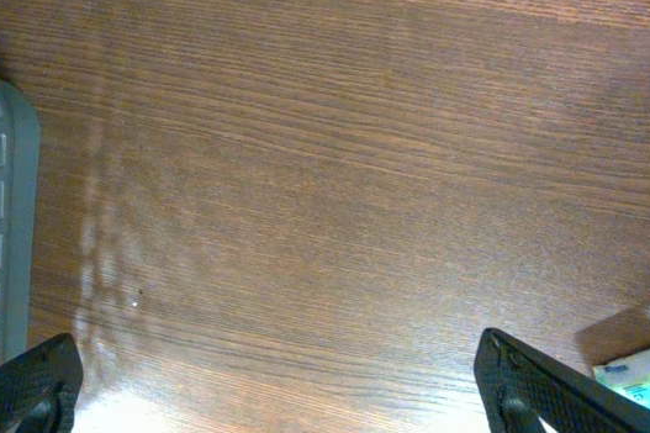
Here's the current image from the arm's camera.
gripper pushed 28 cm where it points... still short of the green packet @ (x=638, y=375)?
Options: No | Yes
No

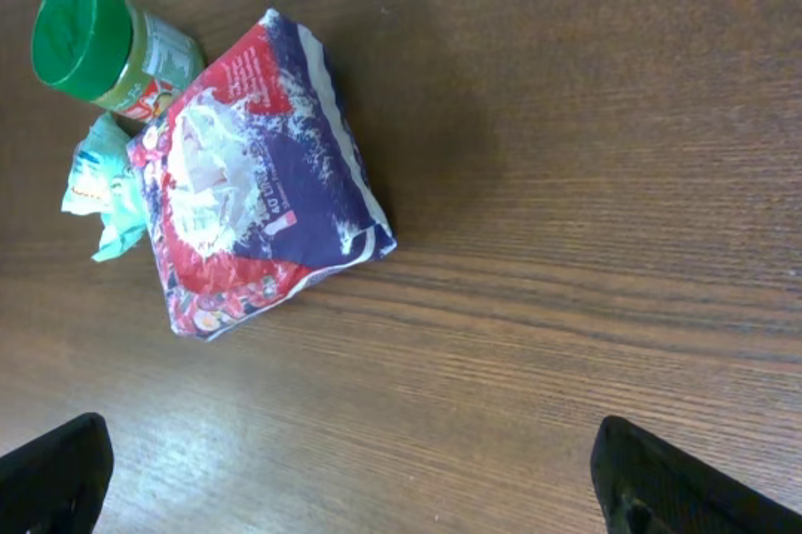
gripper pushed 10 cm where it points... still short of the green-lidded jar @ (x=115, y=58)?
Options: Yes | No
Yes

